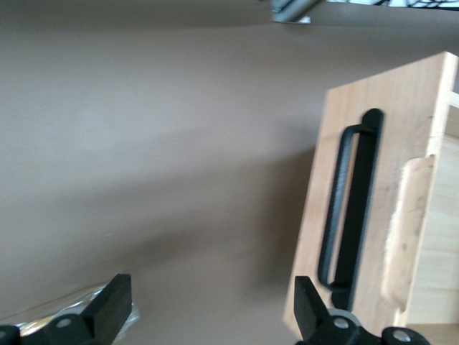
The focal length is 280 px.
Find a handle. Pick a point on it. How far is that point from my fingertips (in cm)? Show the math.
Where the fingertips would meet: at (210, 265), depth ≈ 16.3 cm
Handle: at (341, 287), depth ≈ 23.2 cm
Forward = object depth - fingertip depth = 23.2 - 16.3 = 6.9 cm
Right of the fingertips ≈ 10.5 cm
Down from the fingertips ≈ 4.1 cm
Straight-line distance = sqrt(forward^2 + right^2 + down^2) = sqrt(6.9^2 + 10.5^2 + 4.1^2) = 13.2 cm
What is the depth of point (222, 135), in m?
0.49
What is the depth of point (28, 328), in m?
0.40
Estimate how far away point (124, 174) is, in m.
0.44
